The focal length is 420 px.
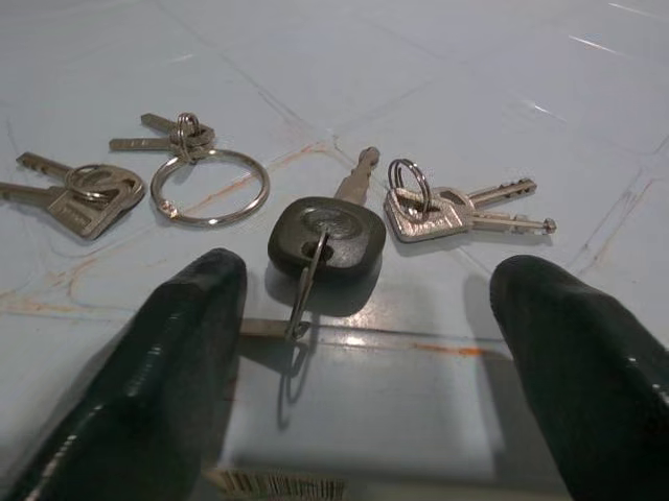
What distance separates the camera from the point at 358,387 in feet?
0.316

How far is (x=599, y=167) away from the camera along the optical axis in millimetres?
159

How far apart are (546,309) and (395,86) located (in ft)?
0.499

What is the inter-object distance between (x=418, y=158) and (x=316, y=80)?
0.255ft

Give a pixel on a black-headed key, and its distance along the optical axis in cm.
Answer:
(325, 241), 11.4 cm

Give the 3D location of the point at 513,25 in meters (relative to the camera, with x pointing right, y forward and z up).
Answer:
(0.115, 0.272, 0.139)

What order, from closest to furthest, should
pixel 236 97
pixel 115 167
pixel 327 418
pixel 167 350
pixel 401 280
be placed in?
pixel 167 350
pixel 327 418
pixel 401 280
pixel 115 167
pixel 236 97

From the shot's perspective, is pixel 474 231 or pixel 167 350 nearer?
pixel 167 350

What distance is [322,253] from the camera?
112 millimetres

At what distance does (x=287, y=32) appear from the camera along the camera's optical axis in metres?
0.253

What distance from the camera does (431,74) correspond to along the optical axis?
8.47 inches

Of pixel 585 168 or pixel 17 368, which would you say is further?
pixel 585 168

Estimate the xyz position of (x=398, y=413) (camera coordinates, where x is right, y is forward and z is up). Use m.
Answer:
(0.014, 0.092, -0.037)

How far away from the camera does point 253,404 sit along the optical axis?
0.093 m

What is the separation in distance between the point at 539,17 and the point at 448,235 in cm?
23.7

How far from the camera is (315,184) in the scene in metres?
0.148

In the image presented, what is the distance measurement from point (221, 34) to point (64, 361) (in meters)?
0.212

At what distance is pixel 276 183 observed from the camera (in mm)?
149
